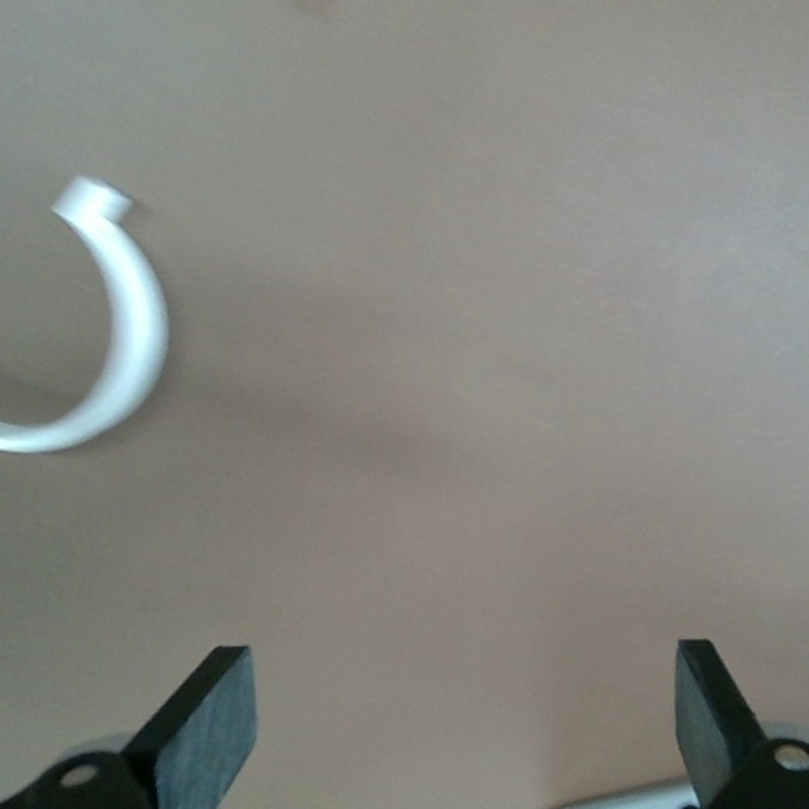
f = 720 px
The estimated depth of the white curved strip from the camera is 41.8 cm.
In the left-right direction, the white curved strip is displaced from the claw by 24.1 cm to the left.
Per the wrist feed, pointing the jaws at the white curved strip needs a move up.
